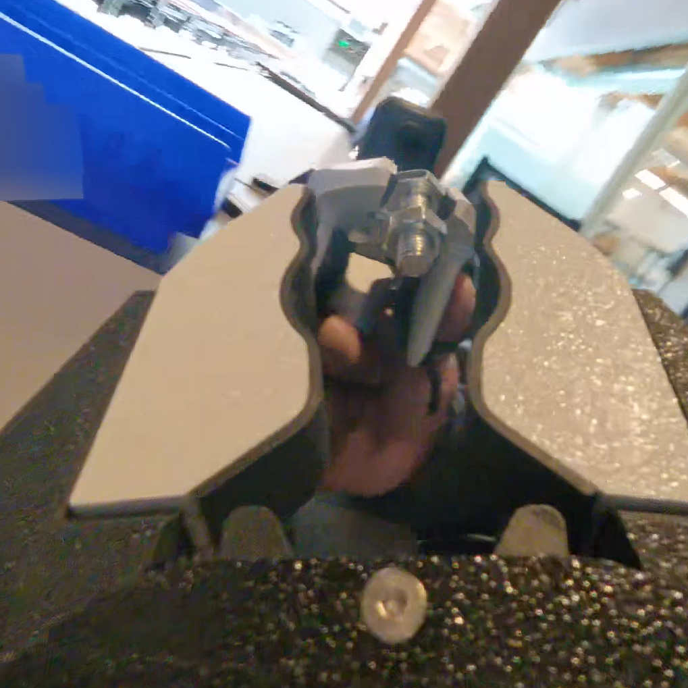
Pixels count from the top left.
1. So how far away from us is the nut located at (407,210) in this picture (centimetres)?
14.9 centimetres
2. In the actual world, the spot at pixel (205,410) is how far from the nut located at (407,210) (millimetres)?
94 millimetres
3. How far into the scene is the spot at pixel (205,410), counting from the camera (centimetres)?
7.6 centimetres
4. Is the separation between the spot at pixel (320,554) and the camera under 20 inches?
yes
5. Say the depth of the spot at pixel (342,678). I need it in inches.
2.0 inches
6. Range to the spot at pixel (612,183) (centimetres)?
294.1 centimetres
